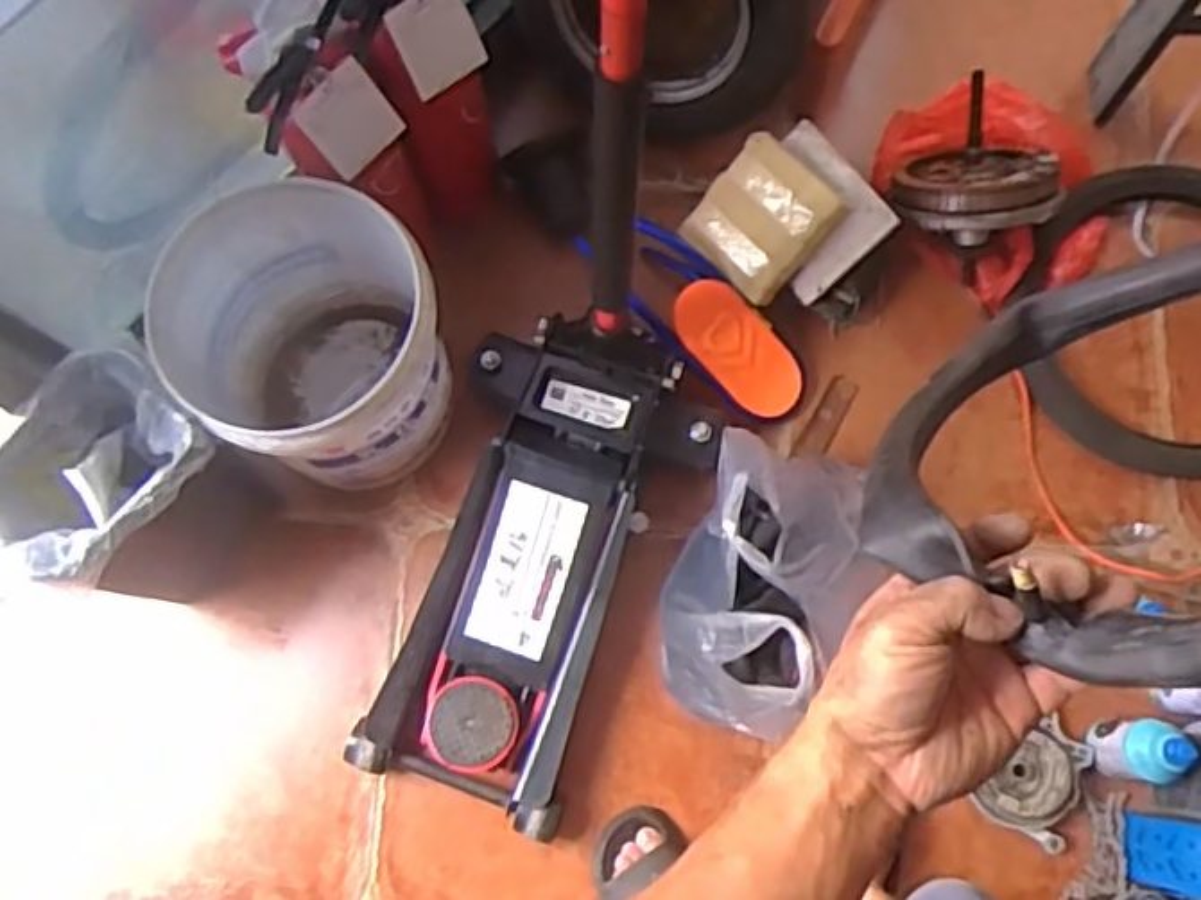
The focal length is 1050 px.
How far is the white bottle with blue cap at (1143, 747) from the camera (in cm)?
119.3
